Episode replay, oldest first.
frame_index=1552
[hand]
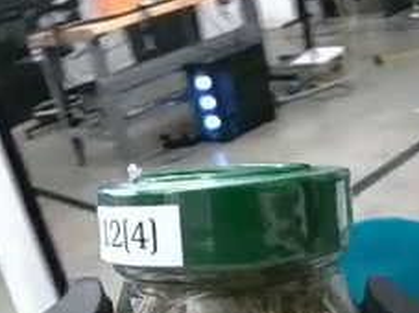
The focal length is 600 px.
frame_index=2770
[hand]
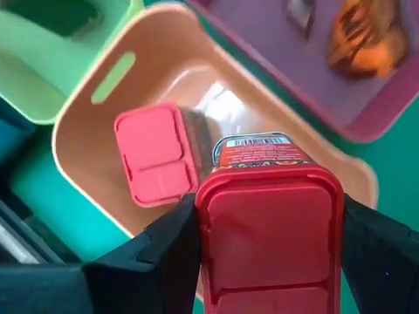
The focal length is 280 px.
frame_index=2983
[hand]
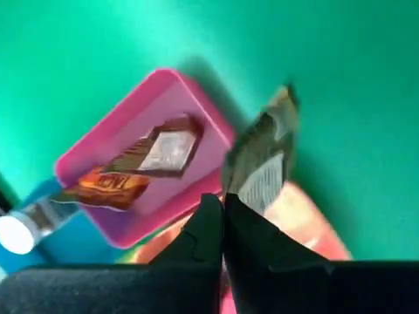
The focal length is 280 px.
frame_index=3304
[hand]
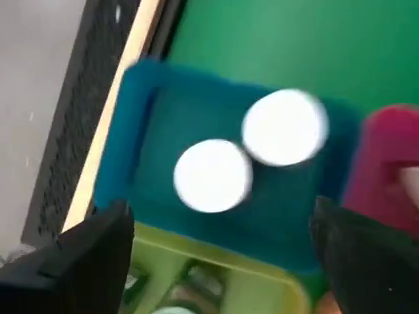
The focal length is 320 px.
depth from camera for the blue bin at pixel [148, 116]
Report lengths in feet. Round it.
~1 foot
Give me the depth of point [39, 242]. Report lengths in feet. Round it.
~1 foot
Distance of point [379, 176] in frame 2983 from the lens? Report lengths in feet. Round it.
~1 foot
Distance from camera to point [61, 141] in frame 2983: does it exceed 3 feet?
no
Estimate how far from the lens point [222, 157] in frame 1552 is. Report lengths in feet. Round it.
~11 feet
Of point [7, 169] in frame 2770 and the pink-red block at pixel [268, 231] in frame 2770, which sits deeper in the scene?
point [7, 169] in frame 2770
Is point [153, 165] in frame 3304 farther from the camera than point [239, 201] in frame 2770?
yes
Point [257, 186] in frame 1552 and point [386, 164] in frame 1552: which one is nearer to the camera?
point [257, 186] in frame 1552
